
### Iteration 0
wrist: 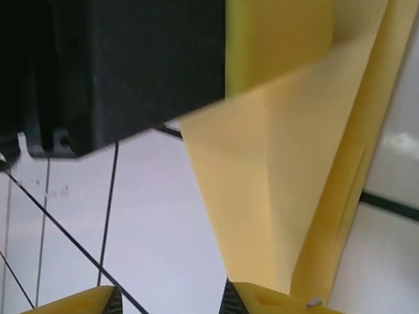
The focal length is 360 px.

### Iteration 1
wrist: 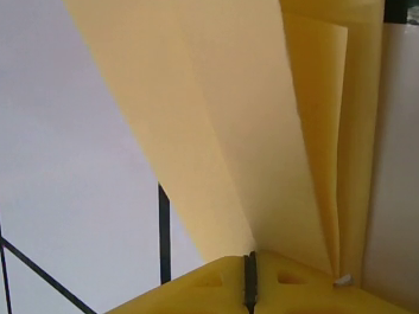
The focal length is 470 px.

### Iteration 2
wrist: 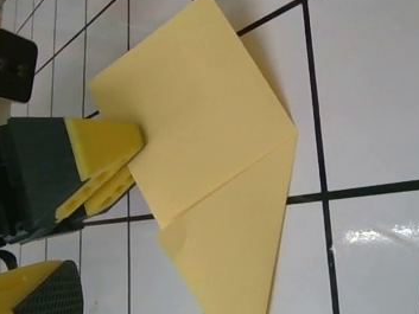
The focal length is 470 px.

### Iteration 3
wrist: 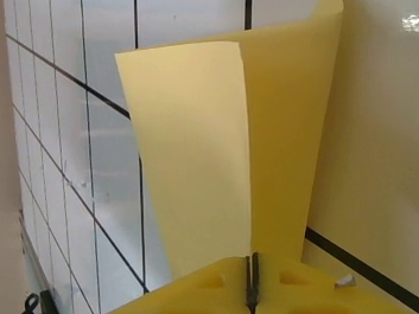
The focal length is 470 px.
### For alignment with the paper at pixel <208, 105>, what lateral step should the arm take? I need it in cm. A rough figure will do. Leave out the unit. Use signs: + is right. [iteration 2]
-2

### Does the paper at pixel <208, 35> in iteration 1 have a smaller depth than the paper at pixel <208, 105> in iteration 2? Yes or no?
yes

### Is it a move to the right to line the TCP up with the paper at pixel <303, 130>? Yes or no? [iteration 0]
yes

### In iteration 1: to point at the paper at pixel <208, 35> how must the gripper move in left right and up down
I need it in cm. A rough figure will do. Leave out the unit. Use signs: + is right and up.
(-1, 5)

